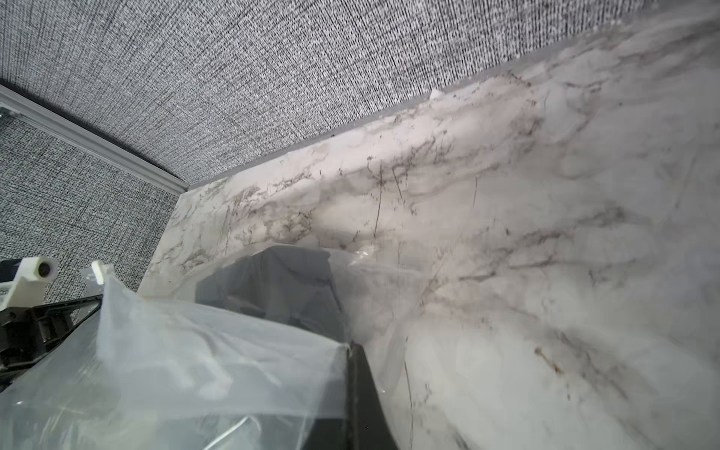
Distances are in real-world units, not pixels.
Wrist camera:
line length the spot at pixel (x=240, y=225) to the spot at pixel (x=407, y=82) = 37.2 cm.
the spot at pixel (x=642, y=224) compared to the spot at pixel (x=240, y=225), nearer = The spot at pixel (x=642, y=224).
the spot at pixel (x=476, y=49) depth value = 26.6 cm.
